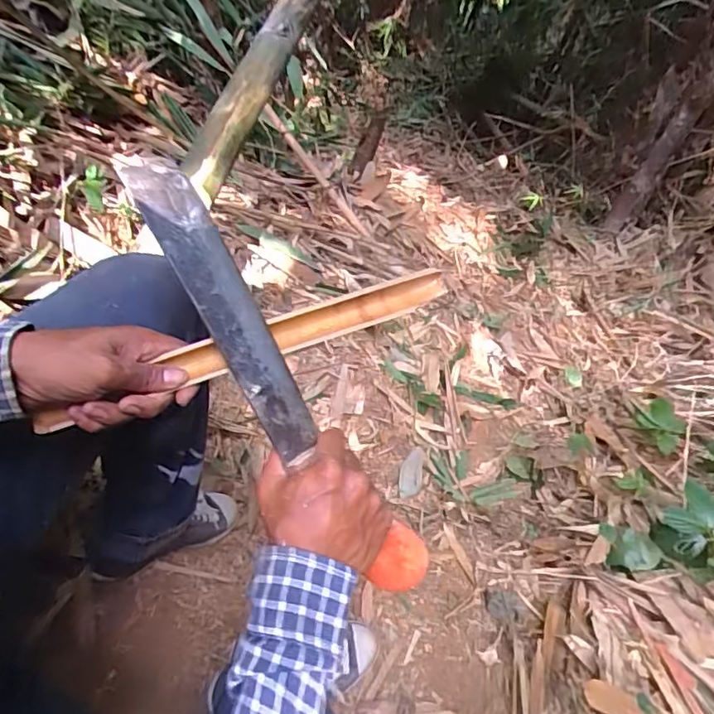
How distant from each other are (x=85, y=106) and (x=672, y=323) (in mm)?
2163

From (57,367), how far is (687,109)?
2.499 metres

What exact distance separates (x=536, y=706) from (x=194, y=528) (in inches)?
22.20

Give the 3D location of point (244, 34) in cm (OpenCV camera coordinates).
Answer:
(-40.5, -116.5, 199.2)

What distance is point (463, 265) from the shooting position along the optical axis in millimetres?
2707

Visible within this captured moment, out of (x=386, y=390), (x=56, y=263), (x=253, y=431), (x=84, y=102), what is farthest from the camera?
(x=84, y=102)

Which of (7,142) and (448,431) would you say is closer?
(7,142)

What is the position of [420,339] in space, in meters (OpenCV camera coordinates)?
(0.215, -0.061, 1.874)

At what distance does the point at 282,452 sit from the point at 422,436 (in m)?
1.049

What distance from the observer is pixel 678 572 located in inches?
38.88

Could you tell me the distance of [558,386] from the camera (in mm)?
1897

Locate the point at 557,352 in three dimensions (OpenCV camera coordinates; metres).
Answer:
(0.739, -0.017, 2.028)

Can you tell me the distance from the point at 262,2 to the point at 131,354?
222.3 cm

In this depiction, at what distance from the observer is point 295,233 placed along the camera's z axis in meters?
1.691

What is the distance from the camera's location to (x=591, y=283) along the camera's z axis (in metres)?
2.606

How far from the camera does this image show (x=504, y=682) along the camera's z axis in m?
0.842

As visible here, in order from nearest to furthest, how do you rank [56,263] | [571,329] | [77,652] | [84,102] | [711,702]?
[77,652] → [711,702] → [56,263] → [84,102] → [571,329]

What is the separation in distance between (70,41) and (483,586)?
1948 mm

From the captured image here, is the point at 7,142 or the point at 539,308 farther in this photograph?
the point at 539,308

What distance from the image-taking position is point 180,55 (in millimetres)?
2122

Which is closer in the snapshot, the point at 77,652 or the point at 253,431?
the point at 77,652

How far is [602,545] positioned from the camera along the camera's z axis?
3.476 feet

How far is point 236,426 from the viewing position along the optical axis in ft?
3.885
